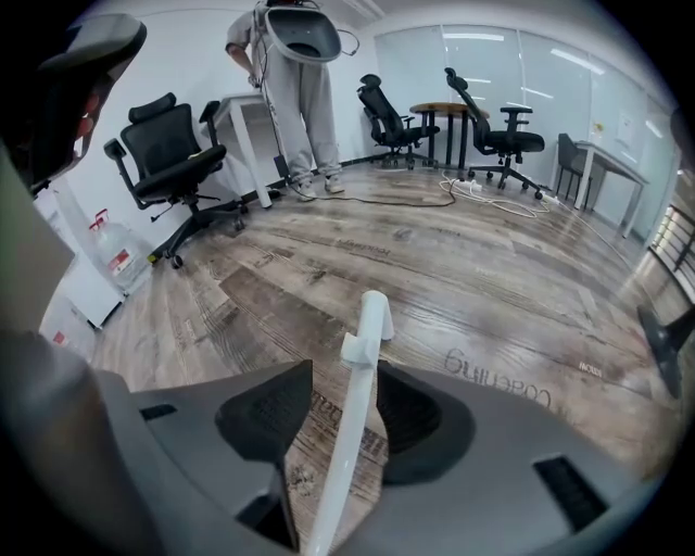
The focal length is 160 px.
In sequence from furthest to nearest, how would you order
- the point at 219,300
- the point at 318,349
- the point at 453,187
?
the point at 453,187
the point at 219,300
the point at 318,349

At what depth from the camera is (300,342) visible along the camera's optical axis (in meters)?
0.27

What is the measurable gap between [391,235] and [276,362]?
1.458 ft

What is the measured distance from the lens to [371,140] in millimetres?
2387

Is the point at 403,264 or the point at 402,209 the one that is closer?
the point at 403,264

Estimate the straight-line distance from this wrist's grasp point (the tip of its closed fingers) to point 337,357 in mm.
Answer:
151

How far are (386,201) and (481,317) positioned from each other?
2.134 feet

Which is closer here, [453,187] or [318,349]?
[318,349]

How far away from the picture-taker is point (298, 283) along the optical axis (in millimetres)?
380

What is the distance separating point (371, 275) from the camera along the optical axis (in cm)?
36.4

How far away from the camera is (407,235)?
46.8cm

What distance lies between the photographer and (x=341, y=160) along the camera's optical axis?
2.13 m

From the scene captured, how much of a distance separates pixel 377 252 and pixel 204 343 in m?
0.47

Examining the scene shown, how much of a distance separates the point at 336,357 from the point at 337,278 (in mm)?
182

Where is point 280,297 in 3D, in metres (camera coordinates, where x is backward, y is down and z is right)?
(-0.358, 0.033, -0.150)

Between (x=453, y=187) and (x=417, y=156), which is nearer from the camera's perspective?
(x=453, y=187)

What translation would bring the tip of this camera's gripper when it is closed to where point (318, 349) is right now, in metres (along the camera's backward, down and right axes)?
(-0.151, 0.057, -0.038)

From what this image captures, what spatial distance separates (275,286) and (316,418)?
0.30m

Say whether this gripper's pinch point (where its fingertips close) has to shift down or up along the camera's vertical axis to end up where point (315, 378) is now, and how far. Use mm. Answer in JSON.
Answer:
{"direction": "down", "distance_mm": 91}

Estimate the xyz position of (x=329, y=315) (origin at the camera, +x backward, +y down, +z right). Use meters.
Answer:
(-0.304, 0.062, -0.031)

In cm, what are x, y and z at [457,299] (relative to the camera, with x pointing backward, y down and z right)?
(-28.1, 3.2, 21.6)

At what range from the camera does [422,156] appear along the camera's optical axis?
1529 millimetres

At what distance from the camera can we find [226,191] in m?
1.12

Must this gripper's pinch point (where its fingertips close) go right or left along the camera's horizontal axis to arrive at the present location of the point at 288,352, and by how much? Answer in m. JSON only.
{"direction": "left", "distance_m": 0.092}

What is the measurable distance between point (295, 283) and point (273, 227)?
1.494 feet

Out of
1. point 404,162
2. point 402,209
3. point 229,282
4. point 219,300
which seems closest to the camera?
point 219,300

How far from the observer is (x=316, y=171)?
180.5cm
